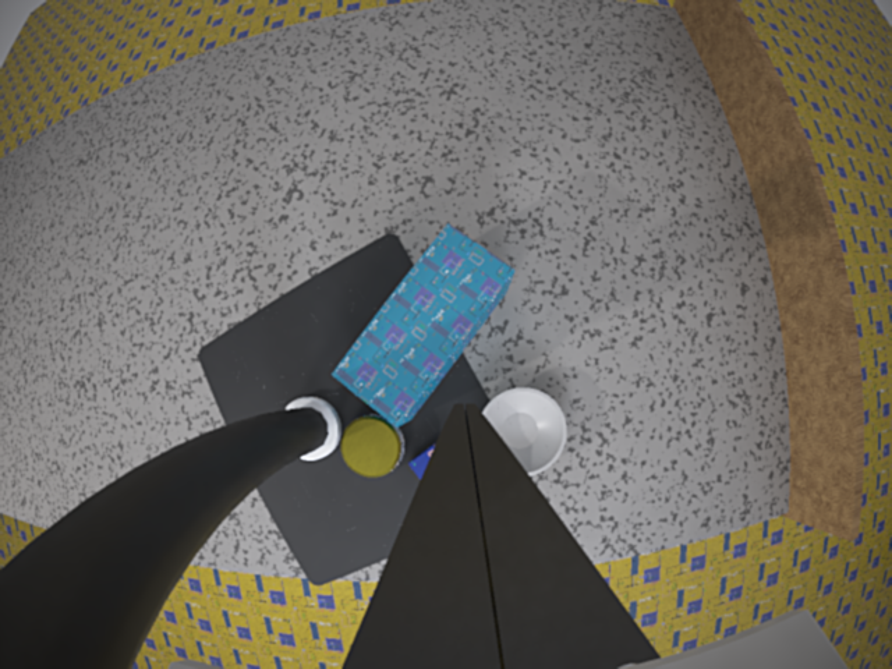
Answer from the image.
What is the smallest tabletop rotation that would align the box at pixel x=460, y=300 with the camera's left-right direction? approximately 53°
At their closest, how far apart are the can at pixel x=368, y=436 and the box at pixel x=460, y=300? approximately 1.7 cm
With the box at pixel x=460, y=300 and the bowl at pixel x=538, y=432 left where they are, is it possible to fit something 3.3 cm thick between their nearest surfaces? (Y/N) Y
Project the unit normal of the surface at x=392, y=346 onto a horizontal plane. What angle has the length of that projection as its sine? approximately 0°
